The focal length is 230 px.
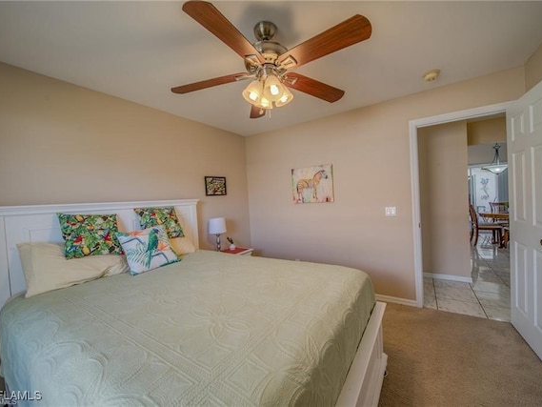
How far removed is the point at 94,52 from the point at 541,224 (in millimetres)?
3455

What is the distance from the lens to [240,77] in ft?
4.74

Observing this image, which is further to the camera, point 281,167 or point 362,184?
point 281,167

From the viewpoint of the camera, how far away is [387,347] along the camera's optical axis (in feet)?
6.31

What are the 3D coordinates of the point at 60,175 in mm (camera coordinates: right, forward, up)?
(-1775, 2005, 235)

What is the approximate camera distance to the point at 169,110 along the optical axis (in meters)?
2.71

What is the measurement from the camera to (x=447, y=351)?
1805mm

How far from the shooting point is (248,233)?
153 inches

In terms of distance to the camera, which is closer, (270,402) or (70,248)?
(270,402)

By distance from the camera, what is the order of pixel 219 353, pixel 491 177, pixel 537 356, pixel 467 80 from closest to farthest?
pixel 219 353 → pixel 537 356 → pixel 467 80 → pixel 491 177

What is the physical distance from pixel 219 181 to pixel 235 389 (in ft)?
9.61

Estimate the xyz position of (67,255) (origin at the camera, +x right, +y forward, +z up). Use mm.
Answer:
(-1495, 1742, -385)

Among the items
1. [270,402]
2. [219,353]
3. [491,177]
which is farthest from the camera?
[491,177]

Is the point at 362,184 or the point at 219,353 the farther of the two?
the point at 362,184

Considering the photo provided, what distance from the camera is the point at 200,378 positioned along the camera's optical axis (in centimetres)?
74

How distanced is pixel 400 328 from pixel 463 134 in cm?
284

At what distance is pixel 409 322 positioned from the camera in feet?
7.35

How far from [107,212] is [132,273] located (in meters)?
0.71

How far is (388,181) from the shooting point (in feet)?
8.68

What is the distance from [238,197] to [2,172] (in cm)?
247

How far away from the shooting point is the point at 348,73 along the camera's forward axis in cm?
201

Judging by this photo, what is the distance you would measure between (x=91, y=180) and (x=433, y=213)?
4376 mm

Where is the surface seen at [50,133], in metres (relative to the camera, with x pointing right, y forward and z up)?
(-1.81, 1.96, 0.58)
